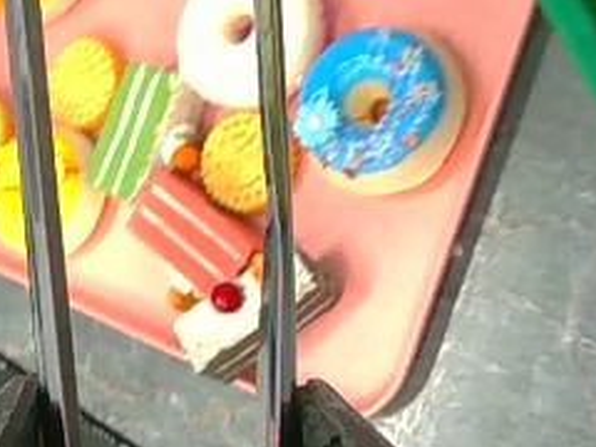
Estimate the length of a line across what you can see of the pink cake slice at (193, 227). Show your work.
Physical size ≈ 3.3 cm
Edge pixels: (165, 260), (212, 206)
Size in the image = √((212 - 165)² + (260 - 206)²) = 72 px
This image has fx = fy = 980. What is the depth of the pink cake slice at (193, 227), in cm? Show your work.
Distance = focal length · physical size / size in the image = 980 · 3.3 / 72 = 44.9 cm
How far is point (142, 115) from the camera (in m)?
0.459
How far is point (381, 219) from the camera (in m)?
0.416
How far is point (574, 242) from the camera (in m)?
0.374
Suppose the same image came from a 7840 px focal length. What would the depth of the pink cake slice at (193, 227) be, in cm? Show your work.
Distance = focal length · physical size / size in the image = 7840 · 3.3 / 72 = 359.3 cm
